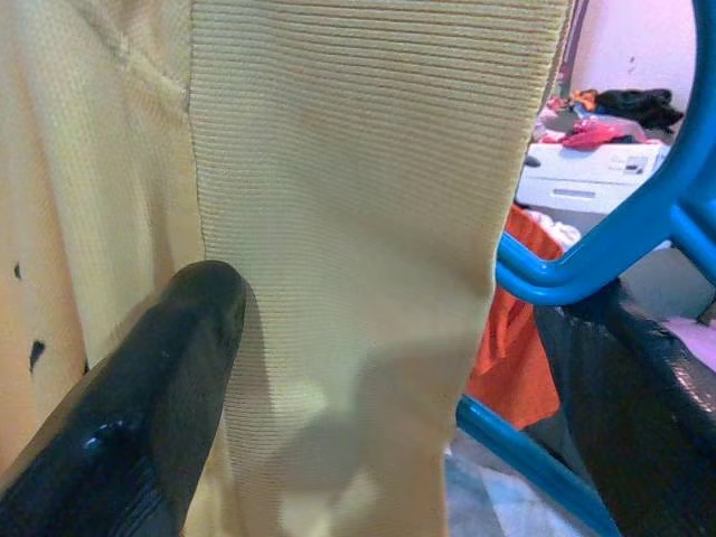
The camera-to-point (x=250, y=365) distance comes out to 11.5 cm.
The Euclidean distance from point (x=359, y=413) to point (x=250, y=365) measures 3.2 cm.
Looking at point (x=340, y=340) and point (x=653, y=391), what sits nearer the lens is point (x=653, y=391).
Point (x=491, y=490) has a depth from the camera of 104.7 cm.
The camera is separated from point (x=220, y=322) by 8.4 cm.
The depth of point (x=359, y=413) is 12.0 cm.
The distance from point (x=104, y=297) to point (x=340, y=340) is 5.3 cm.
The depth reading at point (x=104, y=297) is 9.2 cm.
